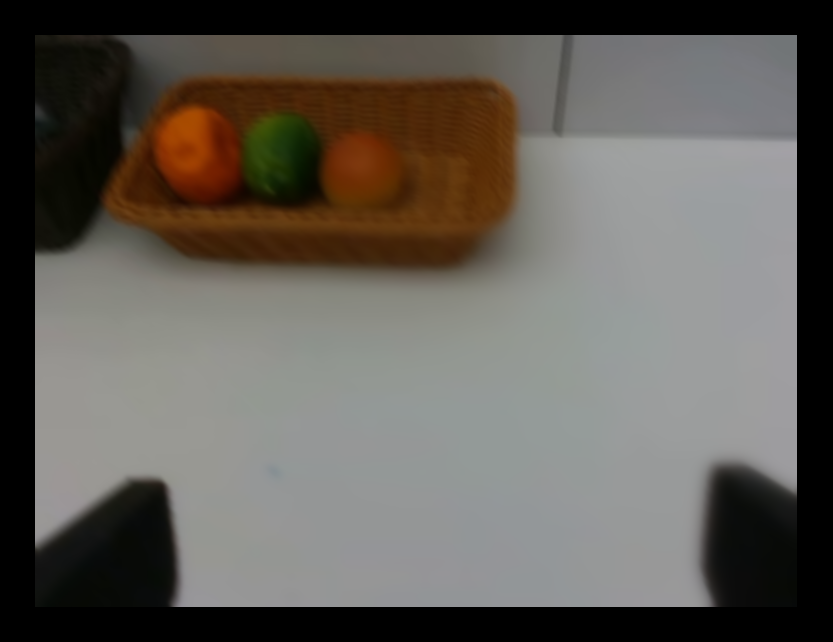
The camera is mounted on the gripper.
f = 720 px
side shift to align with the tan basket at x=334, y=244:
2.0 inches left
